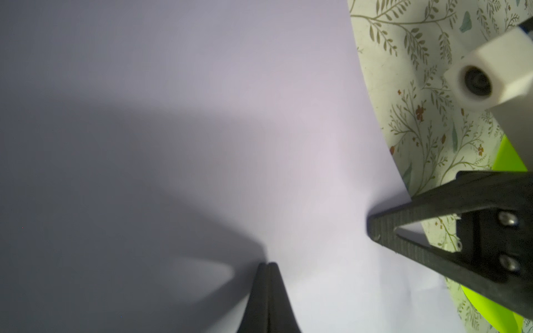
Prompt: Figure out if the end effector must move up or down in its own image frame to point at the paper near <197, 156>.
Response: up

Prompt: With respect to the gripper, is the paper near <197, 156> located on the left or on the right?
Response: left

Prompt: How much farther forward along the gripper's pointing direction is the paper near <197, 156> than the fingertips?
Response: ~1.1 centimeters

